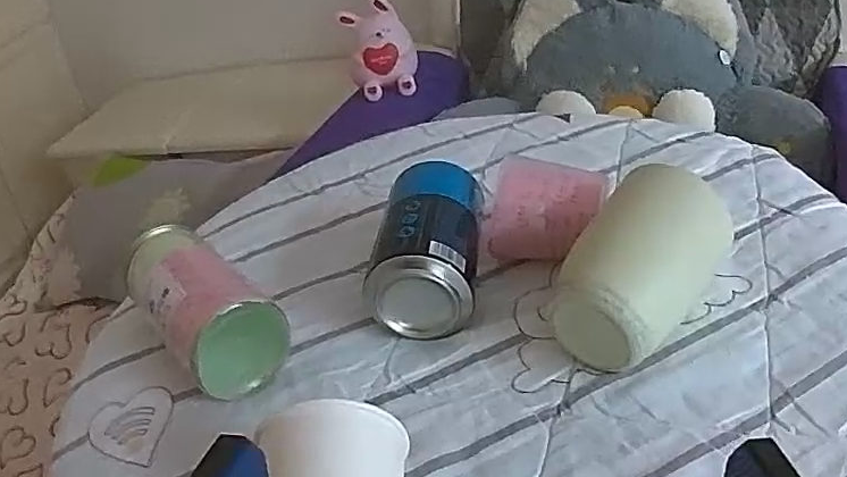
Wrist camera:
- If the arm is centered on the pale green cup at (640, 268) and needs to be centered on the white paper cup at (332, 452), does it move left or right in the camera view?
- left
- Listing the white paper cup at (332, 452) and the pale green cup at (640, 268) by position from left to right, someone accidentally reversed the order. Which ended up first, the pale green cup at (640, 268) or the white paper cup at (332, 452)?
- the pale green cup
